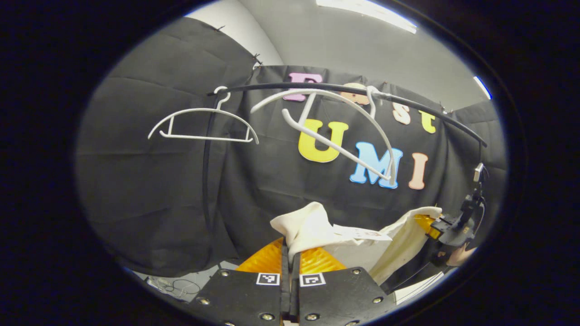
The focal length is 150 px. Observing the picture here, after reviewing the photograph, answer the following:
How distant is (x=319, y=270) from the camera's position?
3.03 inches

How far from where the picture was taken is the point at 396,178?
94.0 cm

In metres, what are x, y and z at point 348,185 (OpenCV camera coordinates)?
(0.436, 0.160, 0.999)

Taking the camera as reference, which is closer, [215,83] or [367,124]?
[215,83]

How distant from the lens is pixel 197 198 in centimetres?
88.3

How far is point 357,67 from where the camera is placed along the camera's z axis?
5.088 ft

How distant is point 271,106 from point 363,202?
112.7 centimetres

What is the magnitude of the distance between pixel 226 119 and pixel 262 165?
0.52 metres

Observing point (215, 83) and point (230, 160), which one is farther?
point (230, 160)

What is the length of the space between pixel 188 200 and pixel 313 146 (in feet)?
3.33

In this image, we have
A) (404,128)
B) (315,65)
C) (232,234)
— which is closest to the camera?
(404,128)

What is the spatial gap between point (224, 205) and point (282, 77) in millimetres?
1431

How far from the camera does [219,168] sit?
1081 mm

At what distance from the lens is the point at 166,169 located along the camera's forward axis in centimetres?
62.3

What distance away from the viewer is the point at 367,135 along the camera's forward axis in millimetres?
996

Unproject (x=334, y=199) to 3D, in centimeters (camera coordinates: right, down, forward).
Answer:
(33.0, 27.8, 101.2)

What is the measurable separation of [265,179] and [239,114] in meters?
0.67

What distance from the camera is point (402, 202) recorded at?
918mm

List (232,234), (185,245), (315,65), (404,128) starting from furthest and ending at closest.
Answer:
1. (315,65)
2. (232,234)
3. (404,128)
4. (185,245)

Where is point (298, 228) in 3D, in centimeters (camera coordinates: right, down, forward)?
(0.9, 6.8, 12.6)

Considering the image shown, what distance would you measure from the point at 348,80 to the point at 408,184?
116.3 cm

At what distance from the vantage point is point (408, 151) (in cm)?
92.9

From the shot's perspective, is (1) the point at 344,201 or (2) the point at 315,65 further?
(2) the point at 315,65
